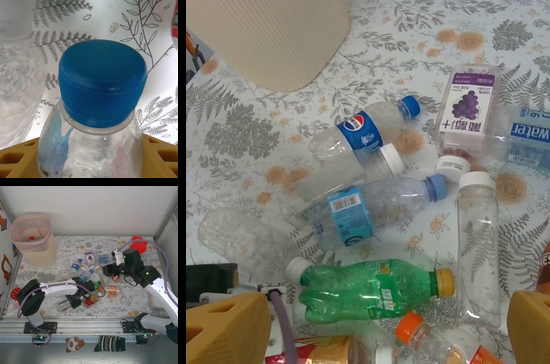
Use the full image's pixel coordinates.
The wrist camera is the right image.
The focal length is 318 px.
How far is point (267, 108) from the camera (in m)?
0.541
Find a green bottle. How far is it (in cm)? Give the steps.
Pixel: (370, 291)
Opposite edges: (299, 296), (454, 283)
Apparent size = sqrt((454 - 299)^2 + (296 - 283)^2) = 156 px
Actual size ≈ 16.2 cm
Distance = focal length * actual size / apparent size = 318 * 16.2 / 156 = 33.0 cm
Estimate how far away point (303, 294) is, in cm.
33.0
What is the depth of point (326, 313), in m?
0.328
